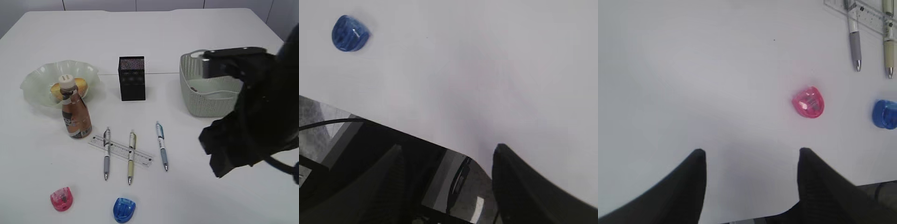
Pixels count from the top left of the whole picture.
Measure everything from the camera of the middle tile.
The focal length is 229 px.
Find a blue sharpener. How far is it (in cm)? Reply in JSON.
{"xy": [350, 34], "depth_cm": 28.2}
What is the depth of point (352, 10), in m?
0.291
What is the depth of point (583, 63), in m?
0.272
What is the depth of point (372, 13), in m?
0.289
